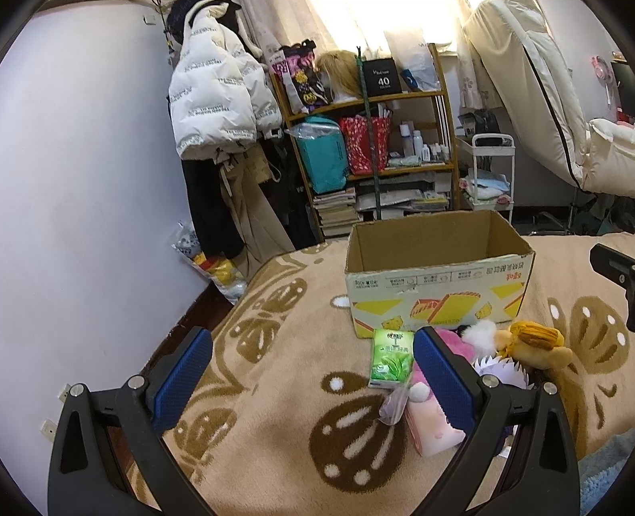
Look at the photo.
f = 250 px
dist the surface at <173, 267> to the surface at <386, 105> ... 122.8 centimeters.
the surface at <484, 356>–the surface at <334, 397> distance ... 19.1 centimeters.
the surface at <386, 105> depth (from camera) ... 88.5 centimeters.
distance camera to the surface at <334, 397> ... 26.9 centimeters.
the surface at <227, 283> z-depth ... 115.7 centimeters.
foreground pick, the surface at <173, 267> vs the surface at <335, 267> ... The surface at <335, 267>.
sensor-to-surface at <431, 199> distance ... 103.3 centimeters.
